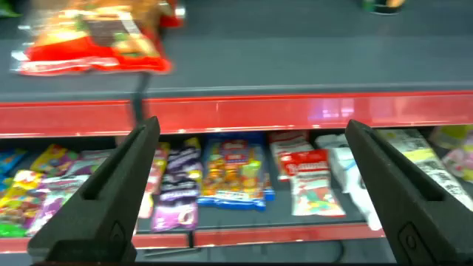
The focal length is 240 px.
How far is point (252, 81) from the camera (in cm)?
25.4
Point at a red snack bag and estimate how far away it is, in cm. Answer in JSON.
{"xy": [306, 163], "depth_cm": 58.9}
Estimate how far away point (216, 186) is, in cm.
54.7
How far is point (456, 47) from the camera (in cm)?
30.2
